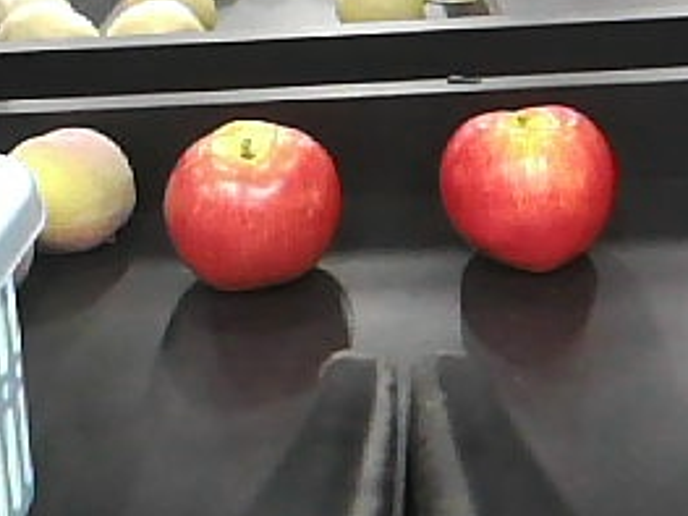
> Estimate depth: point column 27, row 27. No need to be exact.
38in
> How far away does point column 558, row 514 sit from the point where this was shot? No need to be exact.
4in
> depth of point column 519, row 493
No need to be exact.
4in
> From the viewpoint of this shot, is point column 676, row 27 under 20in away? Write 1 for yes and 0 for no.
0
> Depth reading at point column 43, row 294? No need to be exact.
29in
> Need depth of point column 179, row 111 from the camera. No need to be exact.
32in
> I want to know how far point column 448, row 336 is from the camera. No need to be exact.
27in
